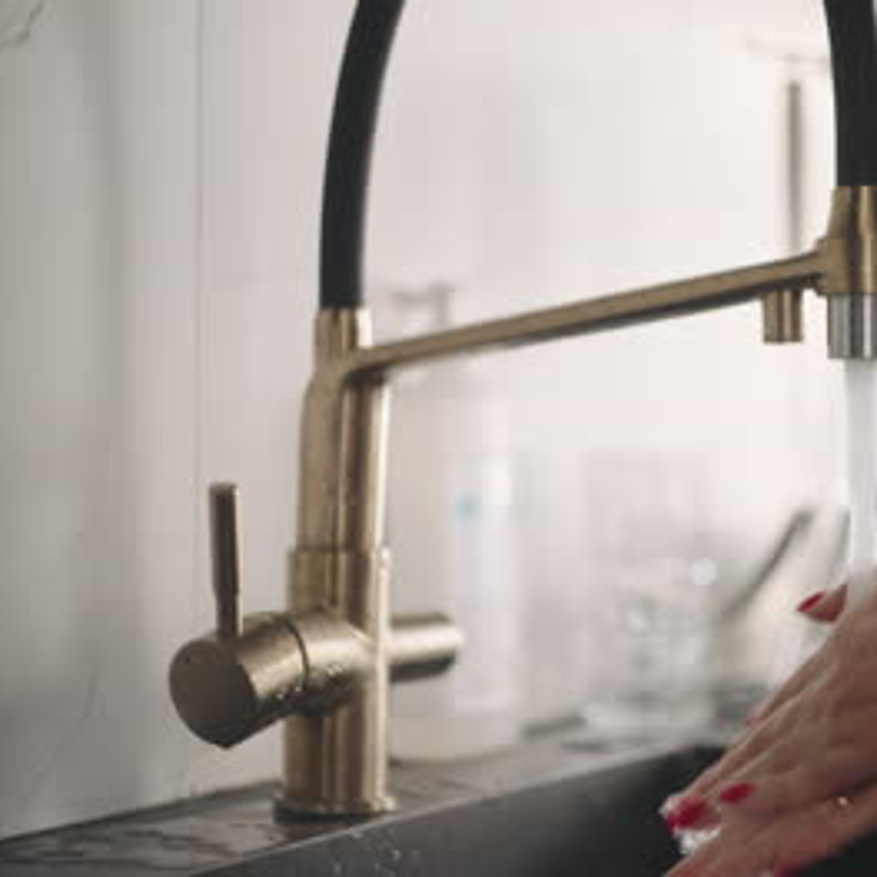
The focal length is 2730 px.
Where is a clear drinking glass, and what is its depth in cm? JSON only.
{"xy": [649, 592], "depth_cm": 147.7}
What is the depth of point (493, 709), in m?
1.301
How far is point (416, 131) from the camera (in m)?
1.318
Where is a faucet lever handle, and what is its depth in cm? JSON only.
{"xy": [224, 559], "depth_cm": 105.4}
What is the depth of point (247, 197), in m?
1.206
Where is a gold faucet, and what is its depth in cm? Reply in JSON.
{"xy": [350, 513], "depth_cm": 111.9}
